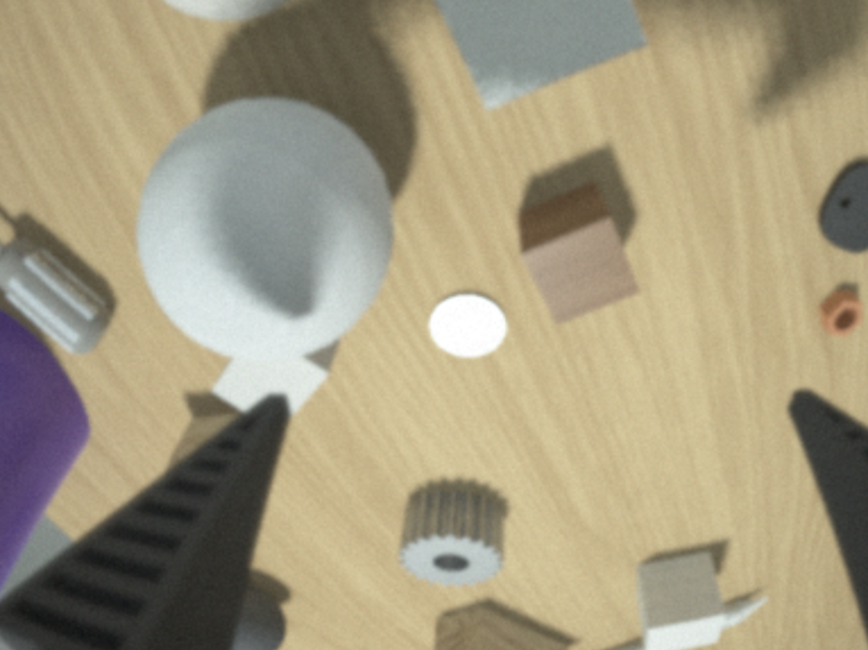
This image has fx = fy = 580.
From the wrist camera view, how far is the coin at (467, 325) from the fingertips? No need to be exact.
3 inches
Would you say the end effector should go up or down, in its camera view, to point directly at the ball at (266, 229)?
up
Looking at the image, how far left or right of the fingertips is the ball at (266, 229)? No need to be exact.
2 inches to the left
Q: lateral offset of the nut at (846, 318) from the end effector's fingertips. No need to be exact.
4 inches to the right
Tell me whether the gear at (454, 533) sits left of the fingers.
yes
Measure how far the cube at (574, 254) is from the gripper's fingertips. No need to be exact.
2 inches
